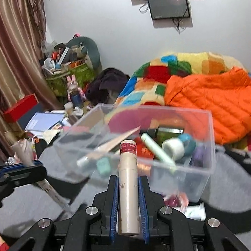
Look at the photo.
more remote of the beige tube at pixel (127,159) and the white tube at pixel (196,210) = The white tube.
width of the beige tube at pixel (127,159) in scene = 1.3 cm.
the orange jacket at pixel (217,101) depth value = 45.8 cm.
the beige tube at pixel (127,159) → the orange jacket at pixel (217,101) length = 48.3 cm.
